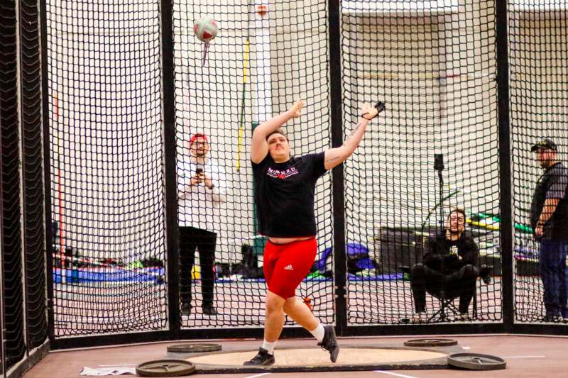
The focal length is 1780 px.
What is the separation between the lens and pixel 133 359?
45.9ft

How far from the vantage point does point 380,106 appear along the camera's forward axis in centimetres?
1282

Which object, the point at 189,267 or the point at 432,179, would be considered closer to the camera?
the point at 189,267

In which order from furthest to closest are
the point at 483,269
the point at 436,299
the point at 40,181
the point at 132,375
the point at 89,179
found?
the point at 89,179, the point at 436,299, the point at 483,269, the point at 40,181, the point at 132,375

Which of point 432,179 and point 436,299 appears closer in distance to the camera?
point 436,299

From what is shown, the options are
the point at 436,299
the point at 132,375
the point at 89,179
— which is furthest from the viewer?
the point at 89,179

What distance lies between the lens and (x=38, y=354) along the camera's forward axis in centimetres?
1390

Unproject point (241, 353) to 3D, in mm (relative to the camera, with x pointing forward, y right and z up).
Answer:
(14187, -342, -1313)

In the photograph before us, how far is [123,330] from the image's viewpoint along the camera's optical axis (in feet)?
52.3

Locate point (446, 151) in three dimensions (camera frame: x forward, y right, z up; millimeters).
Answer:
(30328, 2775, 641)

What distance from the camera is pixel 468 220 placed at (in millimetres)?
26953

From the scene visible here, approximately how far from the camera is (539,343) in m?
15.1

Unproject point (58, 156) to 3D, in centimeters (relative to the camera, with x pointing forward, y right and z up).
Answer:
(1566, -198, 29)

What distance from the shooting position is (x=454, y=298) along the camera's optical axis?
17.0 meters

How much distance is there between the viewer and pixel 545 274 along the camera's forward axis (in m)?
17.1

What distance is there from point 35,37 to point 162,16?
4.74ft

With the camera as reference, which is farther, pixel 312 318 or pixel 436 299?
pixel 436 299

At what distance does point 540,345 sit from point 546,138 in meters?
3.83

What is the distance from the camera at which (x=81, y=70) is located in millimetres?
27641

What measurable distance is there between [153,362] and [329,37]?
430 cm

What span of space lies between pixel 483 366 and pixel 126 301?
6089mm

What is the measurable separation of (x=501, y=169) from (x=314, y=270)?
4.53 meters

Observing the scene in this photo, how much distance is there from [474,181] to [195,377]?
1904cm
